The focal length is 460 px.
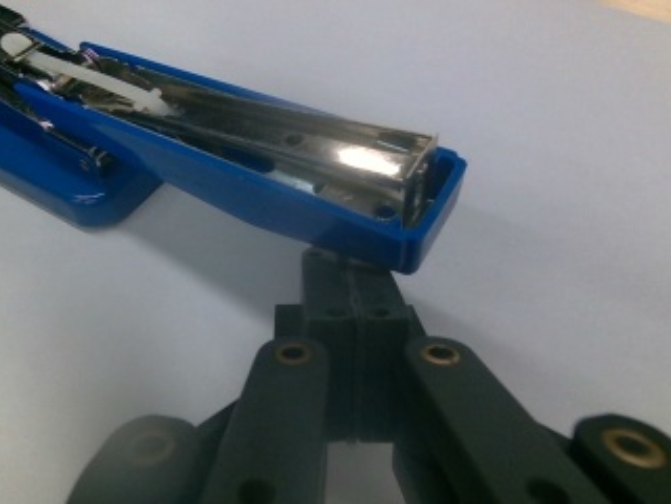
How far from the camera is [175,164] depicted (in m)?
0.103

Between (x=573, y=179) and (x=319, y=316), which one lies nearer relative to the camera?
(x=319, y=316)

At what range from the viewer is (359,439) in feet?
0.257

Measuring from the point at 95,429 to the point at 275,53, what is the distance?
147mm

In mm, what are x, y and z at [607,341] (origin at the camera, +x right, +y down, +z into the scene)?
(68, 23, 121)

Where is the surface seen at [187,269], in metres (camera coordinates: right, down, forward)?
(-0.040, 0.005, 0.121)

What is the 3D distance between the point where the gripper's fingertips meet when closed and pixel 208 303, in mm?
33

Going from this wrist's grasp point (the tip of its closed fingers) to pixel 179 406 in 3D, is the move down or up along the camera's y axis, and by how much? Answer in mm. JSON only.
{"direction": "down", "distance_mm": 29}

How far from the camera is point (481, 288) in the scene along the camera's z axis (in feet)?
0.414

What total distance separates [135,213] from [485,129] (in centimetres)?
11.9

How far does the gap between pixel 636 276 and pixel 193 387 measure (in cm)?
12.2

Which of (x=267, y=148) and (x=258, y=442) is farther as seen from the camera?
(x=267, y=148)

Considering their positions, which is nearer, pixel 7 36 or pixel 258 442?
pixel 258 442

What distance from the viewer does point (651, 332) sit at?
123 millimetres

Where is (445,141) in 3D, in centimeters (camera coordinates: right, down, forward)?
(3.7, -3.7, 15.8)

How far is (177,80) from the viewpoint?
0.107m

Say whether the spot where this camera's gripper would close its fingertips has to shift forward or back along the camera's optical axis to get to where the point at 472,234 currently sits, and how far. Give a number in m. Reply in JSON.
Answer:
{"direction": "forward", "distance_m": 0.024}

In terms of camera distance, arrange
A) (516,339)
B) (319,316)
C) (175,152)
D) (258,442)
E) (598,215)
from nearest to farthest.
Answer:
(258,442) < (319,316) < (175,152) < (516,339) < (598,215)

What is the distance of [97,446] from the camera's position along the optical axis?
0.095m

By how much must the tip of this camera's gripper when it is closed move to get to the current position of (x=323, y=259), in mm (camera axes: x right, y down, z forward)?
(-2, -5, -18)

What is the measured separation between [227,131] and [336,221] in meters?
0.037

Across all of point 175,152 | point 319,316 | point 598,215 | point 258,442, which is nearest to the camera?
point 258,442

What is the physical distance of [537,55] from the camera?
0.621 feet

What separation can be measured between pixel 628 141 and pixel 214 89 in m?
0.142

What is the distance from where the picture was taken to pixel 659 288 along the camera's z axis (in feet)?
0.430

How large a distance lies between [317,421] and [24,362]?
0.288 ft

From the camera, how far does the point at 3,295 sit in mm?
113
